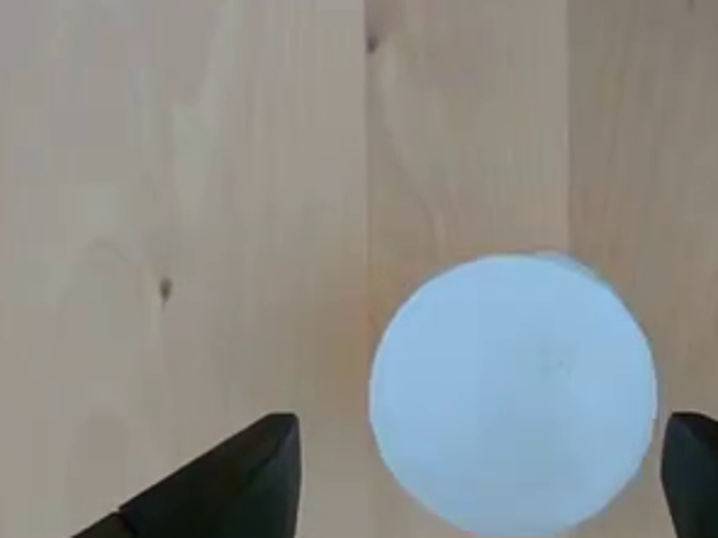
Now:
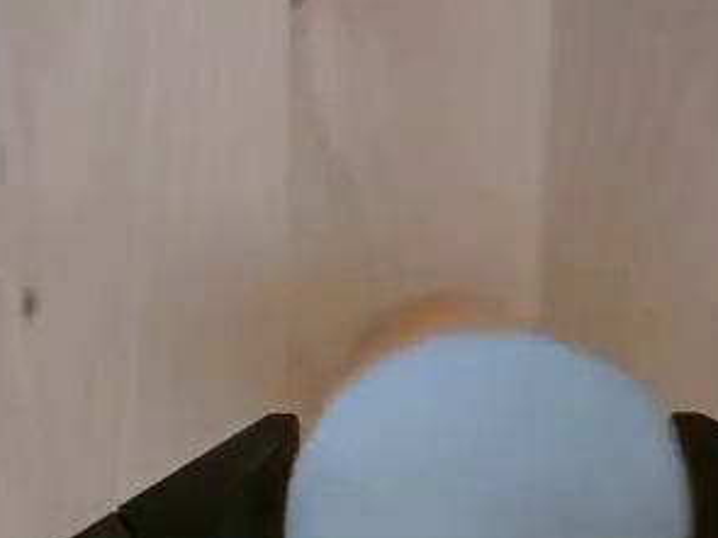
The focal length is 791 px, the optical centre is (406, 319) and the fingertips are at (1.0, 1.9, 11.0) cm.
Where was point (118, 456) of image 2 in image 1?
[230, 416]
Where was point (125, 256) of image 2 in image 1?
[239, 253]
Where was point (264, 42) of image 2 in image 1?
[346, 80]
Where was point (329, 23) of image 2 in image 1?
[397, 63]
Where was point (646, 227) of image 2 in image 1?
[651, 218]
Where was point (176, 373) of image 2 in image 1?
[278, 347]
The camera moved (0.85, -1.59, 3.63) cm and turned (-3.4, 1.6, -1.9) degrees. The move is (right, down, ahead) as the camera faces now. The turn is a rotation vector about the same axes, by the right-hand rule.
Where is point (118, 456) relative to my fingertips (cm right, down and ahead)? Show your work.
Match in image 1: (230, 416)
Lens distortion: small
Without the rotation = (230, 416) rotated by (3.4, -1.6, 1.9) degrees = (205, 363)
Shift in y = 363 - 456 = -93 px
Pixels from centre = 363 - 319 = 44 px
Depth = (focal length * move down - pixels from centre * move ahead) / shift = (791 * (-1.59) - 44 * 3.63) / (-93) = (-1257.69 - 159.72) / (-93) = -1417.41 / (-93) = 15.2 cm
Right of the camera = (x - centre x) * depth / focal length = (118 - 406) * 15.2 / 791 = -5.5 cm
Down from the camera = (y - centre y) * depth / focal length = (456 - 319) * 15.2 / 791 = 2.6 cm
Offset = (right, down, depth) - fingertips = (-5.5, 2.6, 15.2) - (1.0, 1.9, 11.0) = (-6.5, 0.7, 4.2) cm
Is that point where the fingertips would close? no
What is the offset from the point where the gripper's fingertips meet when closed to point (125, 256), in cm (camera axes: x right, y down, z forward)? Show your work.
Match in image 1: (239, 253)
Lens distortion: small
Without the rotation = (239, 253) rotated by (3.4, -1.6, 1.9) degrees = (218, 199)
Shift in x = 218 - 125 = 93 px
Pixels from centre = 218 - 406 = -188 px
Depth = (focal length * move right - pixels from centre * move ahead) / shift = (791 * 0.85 - (-188) * 3.63) / 93 = (672.35 - (-682.44)) / 93 = 1354.79 / 93 = 14.6 cm
Right of the camera = (x - centre x) * depth / focal length = (125 - 406) * 14.6 / 791 = -5.2 cm
Down from the camera = (y - centre y) * depth / focal length = (256 - 319) * 14.6 / 791 = -1.2 cm
Offset = (right, down, depth) - fingertips = (-5.2, -1.2, 14.6) - (1.0, 1.9, 11.0) = (-6.2, -3.1, 3.6) cm
Is that point where the fingertips would close? no
